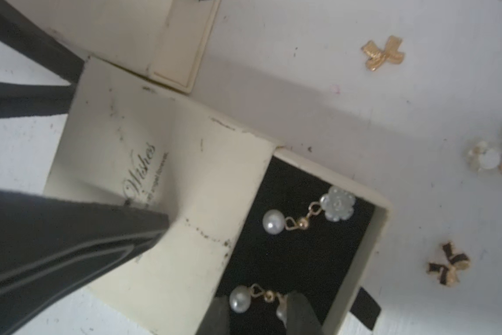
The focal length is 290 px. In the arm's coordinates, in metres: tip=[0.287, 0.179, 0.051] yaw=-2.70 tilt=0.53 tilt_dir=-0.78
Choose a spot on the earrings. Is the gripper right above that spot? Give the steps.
Earrings: pixel (272, 221)
Spot straight below the gripper: (255, 264)
Error right in the picture ≈ 0.008 m
Error up in the picture ≈ 0.019 m
Picture right, in the arm's axes = (cos(yaw), sin(yaw)) = (cos(-2.70), sin(-2.70)) = (-0.904, -0.427)
Picture up, in the arm's axes = (-sin(yaw), cos(yaw)) = (0.427, -0.904)
Move = error right × picture right + error up × picture up = 0.008 × (-0.904, -0.427) + 0.019 × (0.427, -0.904) = (0.001, -0.021) m
Target = tip + move = (0.287, 0.179) + (0.001, -0.021) = (0.288, 0.158) m
Length of the move = √(0.001² + (-0.021)²) = 0.021 m
Lined up (within 0.02 m)? 0.021 ≥ 0.02, so no
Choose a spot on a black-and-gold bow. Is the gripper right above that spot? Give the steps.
Black-and-gold bow: pixel (453, 266)
Spot straight below the gripper: (255, 264)
Error right in the picture ≈ 0.080 m
Error up in the picture ≈ 0.004 m
Picture right, in the arm's axes = (cos(yaw), sin(yaw)) = (cos(-2.70), sin(-2.70)) = (-0.904, -0.427)
Picture up, in the arm's axes = (-sin(yaw), cos(yaw)) = (0.427, -0.904)
Move = error right × picture right + error up × picture up = 0.080 × (-0.904, -0.427) + 0.004 × (0.427, -0.904) = (-0.071, -0.038) m
Target = tip + move = (0.287, 0.179) + (-0.071, -0.038) = (0.216, 0.141) m
Length of the move = √((-0.071)² + (-0.038)²) = 0.081 m
Lined up (within 0.02 m)? 0.081 ≥ 0.02, so no
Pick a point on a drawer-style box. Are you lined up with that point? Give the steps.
Drawer-style box: pixel (160, 151)
Spot straight below the gripper: (255, 264)
Error right in the picture ≈ -0.030 m
Error up in the picture ≈ 0.046 m
Picture right, in the arm's axes = (cos(yaw), sin(yaw)) = (cos(-2.70), sin(-2.70)) = (-0.904, -0.427)
Picture up, in the arm's axes = (-sin(yaw), cos(yaw)) = (0.427, -0.904)
Move = error right × picture right + error up × picture up = -0.030 × (-0.904, -0.427) + 0.046 × (0.427, -0.904) = (0.047, -0.029) m
Target = tip + move = (0.287, 0.179) + (0.047, -0.029) = (0.334, 0.150) m
Length of the move = √(0.047² + (-0.029)²) = 0.055 m
Lined up (within 0.02 m)? 0.055 ≥ 0.02, so no
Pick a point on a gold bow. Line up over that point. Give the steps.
Gold bow: pixel (384, 52)
Spot straight below the gripper: (255, 264)
Error right in the picture ≈ 0.054 m
Error up in the picture ≈ 0.086 m
Picture right, in the arm's axes = (cos(yaw), sin(yaw)) = (cos(-2.70), sin(-2.70)) = (-0.904, -0.427)
Picture up, in the arm's axes = (-sin(yaw), cos(yaw)) = (0.427, -0.904)
Move = error right × picture right + error up × picture up = 0.054 × (-0.904, -0.427) + 0.086 × (0.427, -0.904) = (-0.012, -0.101) m
Target = tip + move = (0.287, 0.179) + (-0.012, -0.101) = (0.275, 0.078) m
Length of the move = √((-0.012)² + (-0.101)²) = 0.102 m
Lined up already (within 0.02 m)? 0.102 ≥ 0.02, so no
